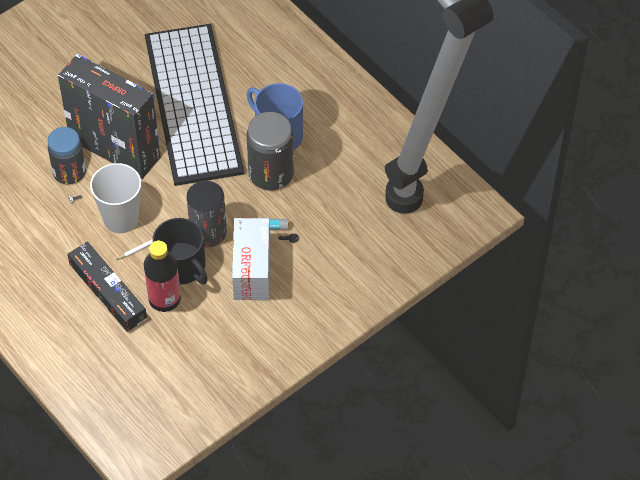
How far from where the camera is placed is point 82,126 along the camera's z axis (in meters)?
3.44

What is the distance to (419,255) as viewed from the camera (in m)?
3.37

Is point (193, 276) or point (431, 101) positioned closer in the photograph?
point (431, 101)

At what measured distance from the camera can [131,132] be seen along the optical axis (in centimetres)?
334.7

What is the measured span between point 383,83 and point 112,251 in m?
0.68

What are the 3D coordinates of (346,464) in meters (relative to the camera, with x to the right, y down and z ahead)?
(0.058, 0.492, 4.132)

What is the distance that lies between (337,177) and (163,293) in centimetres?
42.3

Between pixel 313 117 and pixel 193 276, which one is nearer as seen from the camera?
pixel 193 276

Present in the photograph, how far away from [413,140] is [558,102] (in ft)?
0.83

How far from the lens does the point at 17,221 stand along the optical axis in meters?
3.41

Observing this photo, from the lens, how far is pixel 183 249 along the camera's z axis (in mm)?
3371

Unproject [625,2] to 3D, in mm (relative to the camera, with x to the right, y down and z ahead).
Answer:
(788, -613, 4858)

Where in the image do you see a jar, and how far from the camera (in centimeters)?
(66, 155), 337.7 centimeters

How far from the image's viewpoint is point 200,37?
362.6cm

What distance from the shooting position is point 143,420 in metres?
3.19

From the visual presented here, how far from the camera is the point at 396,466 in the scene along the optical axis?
412.9cm

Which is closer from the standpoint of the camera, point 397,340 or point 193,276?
point 193,276

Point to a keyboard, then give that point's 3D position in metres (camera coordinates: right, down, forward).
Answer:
[193, 105], at (-0.237, -0.252, 3.536)

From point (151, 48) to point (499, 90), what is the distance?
2.302 ft
